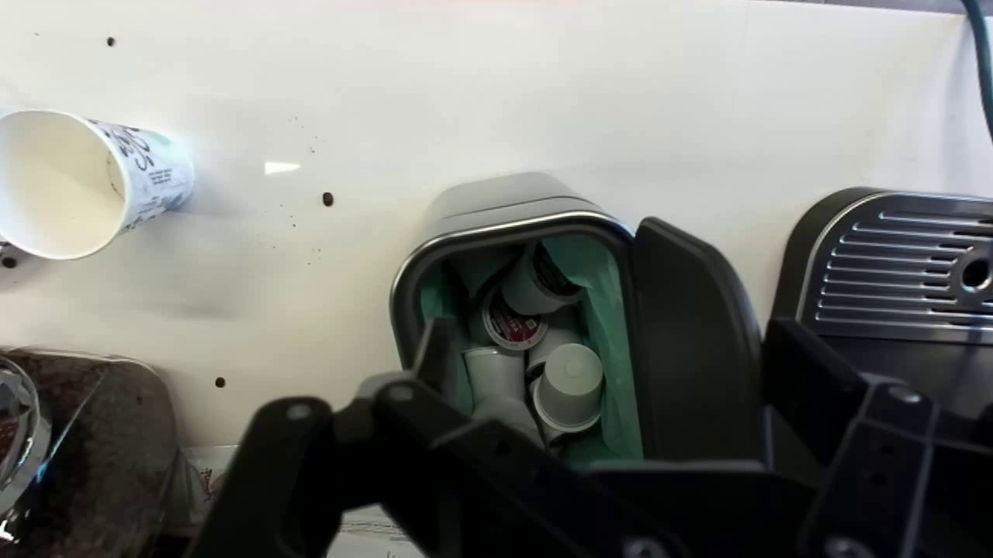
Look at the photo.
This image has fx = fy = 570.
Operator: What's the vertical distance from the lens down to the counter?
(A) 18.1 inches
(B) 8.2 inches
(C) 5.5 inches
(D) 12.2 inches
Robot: A
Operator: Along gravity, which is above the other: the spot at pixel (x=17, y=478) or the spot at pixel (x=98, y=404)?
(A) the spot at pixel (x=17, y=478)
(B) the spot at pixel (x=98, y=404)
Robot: A
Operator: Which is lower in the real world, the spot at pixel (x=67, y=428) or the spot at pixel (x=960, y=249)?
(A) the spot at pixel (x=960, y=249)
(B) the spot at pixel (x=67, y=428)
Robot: A
